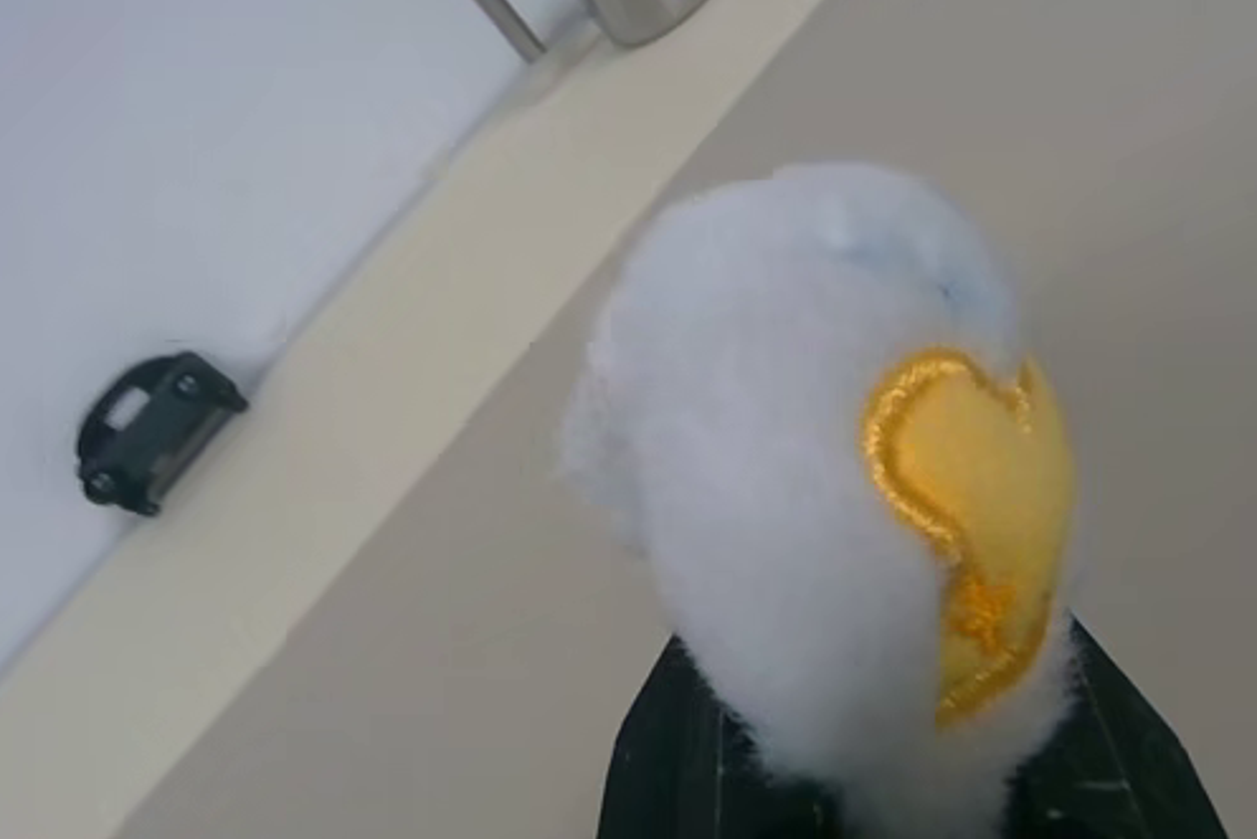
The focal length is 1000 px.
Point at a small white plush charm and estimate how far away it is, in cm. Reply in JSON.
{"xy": [814, 427], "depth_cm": 6.1}
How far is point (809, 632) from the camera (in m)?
0.060
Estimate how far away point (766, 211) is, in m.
0.072
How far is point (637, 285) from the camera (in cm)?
7.2
